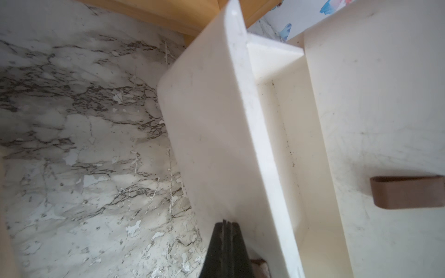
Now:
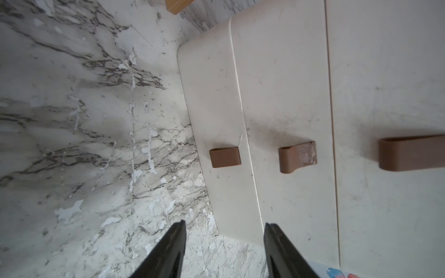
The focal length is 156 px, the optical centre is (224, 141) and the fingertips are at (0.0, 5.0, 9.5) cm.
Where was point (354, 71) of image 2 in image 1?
[338, 119]
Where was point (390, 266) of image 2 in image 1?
out of view
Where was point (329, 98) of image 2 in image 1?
[321, 140]
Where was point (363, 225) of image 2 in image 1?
[370, 255]
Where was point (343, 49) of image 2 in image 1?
[326, 102]
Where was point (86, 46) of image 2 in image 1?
[139, 115]
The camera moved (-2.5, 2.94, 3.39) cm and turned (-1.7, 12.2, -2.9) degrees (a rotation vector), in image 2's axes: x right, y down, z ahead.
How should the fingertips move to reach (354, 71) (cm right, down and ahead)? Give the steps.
Match in image 1: (338, 119)
Lens distortion: small
Corrected for the turn = (338, 119) rotated by (1.7, -12.2, 2.9) degrees = (295, 121)
Disparity in x = 295 - 354 = -59 px
Pixels from centre = 295 - 224 = 71 px
Depth = (focal length × move right - pixels from centre × move ahead) / disparity = (156 × (-2.5) - 71 × 3.39) / (-59) = (-390 - 240.69) / (-59) = -630.69 / (-59) = 10.7 cm
Right of the camera ≈ 8.9 cm
Down from the camera ≈ -4.6 cm
From the fingertips = (right, down, depth) - fingertips = (8.9, -4.6, 10.7) - (0.0, 5.0, 9.5) = (8.9, -9.6, 1.2) cm
Between the fingers? no
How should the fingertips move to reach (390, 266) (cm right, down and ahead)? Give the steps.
Match in image 1: out of view, so can't triangulate
Depth by eye ≈ 12.9 cm
Right of the camera ≈ 13.8 cm
Down from the camera ≈ 9.7 cm
From the fingertips = (right, down, depth) - fingertips = (13.8, 9.7, 12.9) - (0.0, 5.0, 9.5) = (13.8, 4.7, 3.4) cm
Between the fingers? no
